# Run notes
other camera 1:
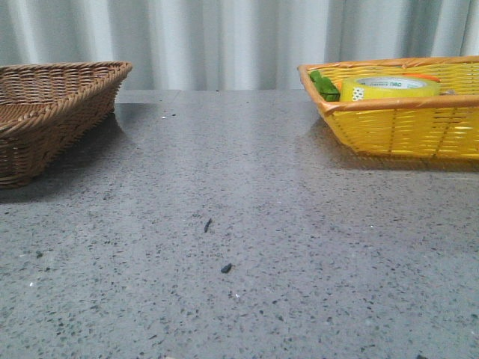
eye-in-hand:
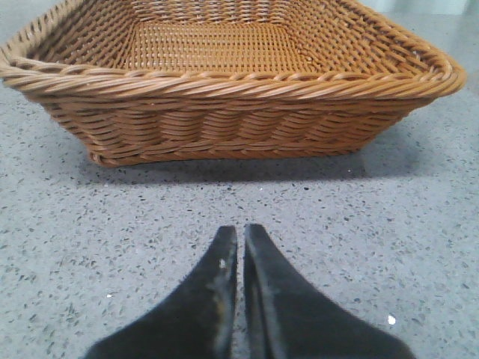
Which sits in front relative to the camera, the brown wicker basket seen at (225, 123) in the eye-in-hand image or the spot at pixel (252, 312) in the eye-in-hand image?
The spot at pixel (252, 312) in the eye-in-hand image
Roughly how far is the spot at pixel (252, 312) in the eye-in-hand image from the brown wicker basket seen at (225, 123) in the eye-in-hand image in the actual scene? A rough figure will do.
0.11 m
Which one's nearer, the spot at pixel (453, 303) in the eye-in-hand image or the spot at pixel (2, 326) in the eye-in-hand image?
The spot at pixel (2, 326) in the eye-in-hand image
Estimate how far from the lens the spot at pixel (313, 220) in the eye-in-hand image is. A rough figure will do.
0.19 m
